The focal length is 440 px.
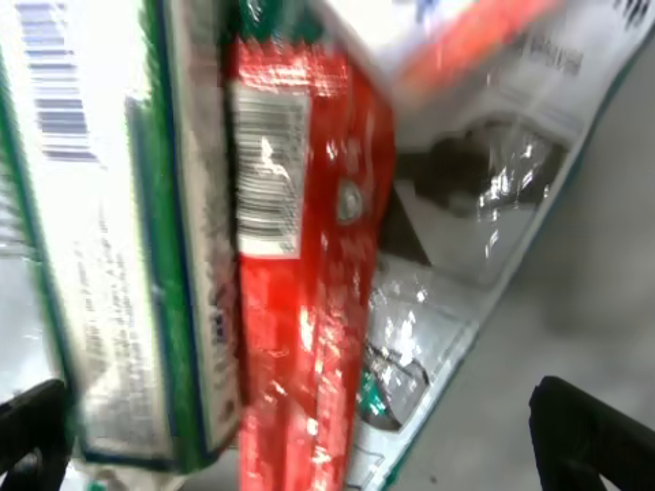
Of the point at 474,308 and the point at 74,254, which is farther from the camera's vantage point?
the point at 474,308

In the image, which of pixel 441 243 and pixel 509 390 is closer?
pixel 441 243

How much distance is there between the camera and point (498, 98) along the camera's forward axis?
0.088m

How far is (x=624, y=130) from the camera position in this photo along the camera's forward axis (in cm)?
9.6

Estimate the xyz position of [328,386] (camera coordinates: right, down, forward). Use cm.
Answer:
(0.0, 3.1, 9.8)

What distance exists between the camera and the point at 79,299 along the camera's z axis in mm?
80

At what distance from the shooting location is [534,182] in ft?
0.311

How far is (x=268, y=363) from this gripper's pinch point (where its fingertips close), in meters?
0.011

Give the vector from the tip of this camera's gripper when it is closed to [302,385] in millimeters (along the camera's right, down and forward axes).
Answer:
(0, -3, 3)

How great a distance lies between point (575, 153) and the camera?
9.5 cm

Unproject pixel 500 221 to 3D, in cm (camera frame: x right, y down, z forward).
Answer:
(3.8, -0.5, 9.8)

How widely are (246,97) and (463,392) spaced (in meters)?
0.094

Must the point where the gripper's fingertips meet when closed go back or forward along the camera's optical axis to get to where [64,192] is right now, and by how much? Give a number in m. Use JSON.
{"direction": "back", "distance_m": 0.021}

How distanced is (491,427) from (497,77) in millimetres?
93

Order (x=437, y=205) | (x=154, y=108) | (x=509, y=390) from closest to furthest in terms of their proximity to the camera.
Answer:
(x=154, y=108)
(x=437, y=205)
(x=509, y=390)

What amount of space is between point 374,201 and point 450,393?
0.064 meters

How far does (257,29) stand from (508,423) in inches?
4.63

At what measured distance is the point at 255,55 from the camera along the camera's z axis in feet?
0.245

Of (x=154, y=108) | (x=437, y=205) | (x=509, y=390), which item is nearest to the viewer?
(x=154, y=108)

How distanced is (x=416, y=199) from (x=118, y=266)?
0.061 m

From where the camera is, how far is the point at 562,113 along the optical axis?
0.090 metres

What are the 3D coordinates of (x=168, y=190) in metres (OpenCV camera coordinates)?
(-0.027, -0.009, 0.073)

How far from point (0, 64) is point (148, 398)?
64 millimetres

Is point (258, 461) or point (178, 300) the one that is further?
point (258, 461)

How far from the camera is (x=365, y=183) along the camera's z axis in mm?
85

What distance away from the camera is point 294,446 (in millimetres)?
104

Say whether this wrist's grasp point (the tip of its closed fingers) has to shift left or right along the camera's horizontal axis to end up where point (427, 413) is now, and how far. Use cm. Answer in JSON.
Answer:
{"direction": "right", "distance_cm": 3.3}
